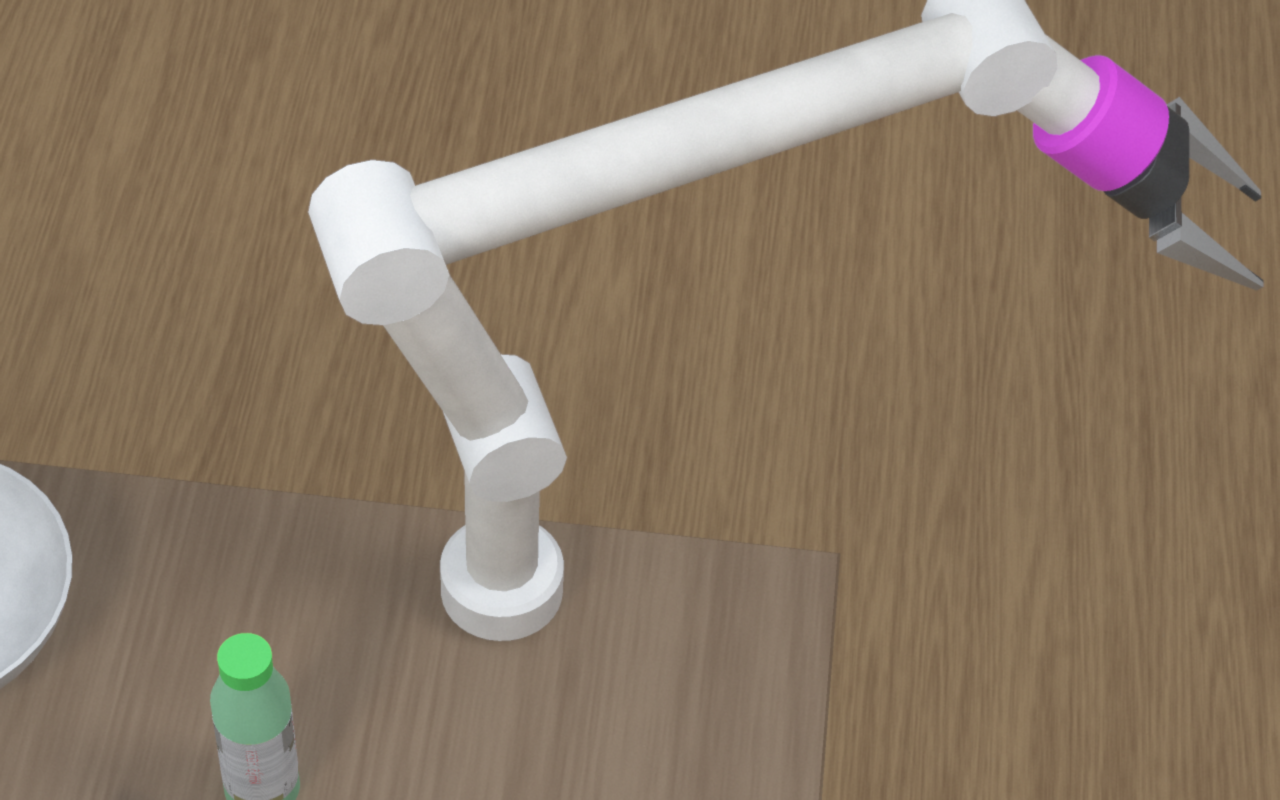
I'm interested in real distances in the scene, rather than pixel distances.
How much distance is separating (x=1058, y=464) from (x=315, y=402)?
766 millimetres

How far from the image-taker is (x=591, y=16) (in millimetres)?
3187

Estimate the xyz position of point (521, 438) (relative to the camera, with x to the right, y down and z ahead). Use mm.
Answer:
(-67, 22, 1556)

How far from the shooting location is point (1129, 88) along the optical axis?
5.270 feet

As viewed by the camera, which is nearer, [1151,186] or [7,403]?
[1151,186]

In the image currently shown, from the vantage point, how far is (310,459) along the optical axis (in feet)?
9.112

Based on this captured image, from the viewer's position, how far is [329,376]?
2844 mm

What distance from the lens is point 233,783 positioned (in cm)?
159.9

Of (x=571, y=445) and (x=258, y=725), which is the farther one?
(x=571, y=445)

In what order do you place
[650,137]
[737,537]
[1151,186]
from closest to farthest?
[650,137] → [1151,186] → [737,537]

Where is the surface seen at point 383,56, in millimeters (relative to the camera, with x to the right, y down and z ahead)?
(-293, -393, 3134)

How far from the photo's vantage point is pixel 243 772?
5.193 feet

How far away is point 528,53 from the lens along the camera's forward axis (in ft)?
10.322

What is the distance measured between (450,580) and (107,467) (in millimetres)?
1148

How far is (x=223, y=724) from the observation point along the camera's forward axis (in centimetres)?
154.9

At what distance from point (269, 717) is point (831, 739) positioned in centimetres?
113.2

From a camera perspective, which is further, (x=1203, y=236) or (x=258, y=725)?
(x=1203, y=236)

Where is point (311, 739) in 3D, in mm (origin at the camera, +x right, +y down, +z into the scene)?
(-199, 206, 1660)

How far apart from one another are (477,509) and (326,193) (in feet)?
0.901

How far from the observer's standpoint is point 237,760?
5.163ft

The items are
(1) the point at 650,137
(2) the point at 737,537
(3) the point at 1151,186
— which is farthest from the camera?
(2) the point at 737,537

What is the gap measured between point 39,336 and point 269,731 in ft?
4.582

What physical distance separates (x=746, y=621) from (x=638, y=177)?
0.367 m
